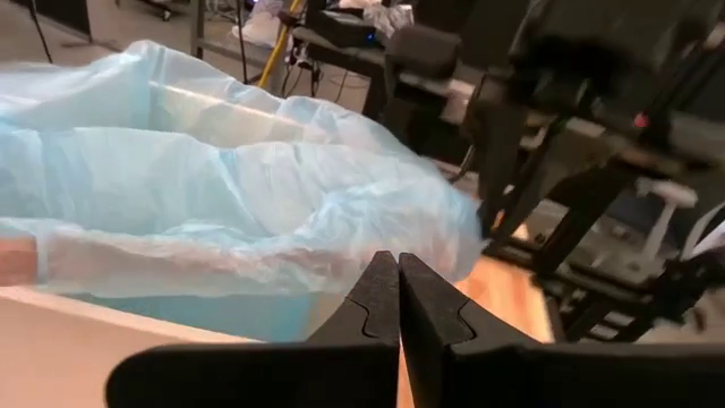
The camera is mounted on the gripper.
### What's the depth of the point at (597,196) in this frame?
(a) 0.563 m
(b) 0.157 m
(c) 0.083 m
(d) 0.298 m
(a)

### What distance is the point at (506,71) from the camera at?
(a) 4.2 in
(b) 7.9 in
(b)

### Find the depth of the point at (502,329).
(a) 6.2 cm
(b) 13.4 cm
(a)

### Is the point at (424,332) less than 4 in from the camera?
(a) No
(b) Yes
(b)

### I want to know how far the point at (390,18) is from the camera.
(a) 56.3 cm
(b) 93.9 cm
(b)

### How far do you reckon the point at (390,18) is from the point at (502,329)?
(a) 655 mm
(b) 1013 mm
(b)

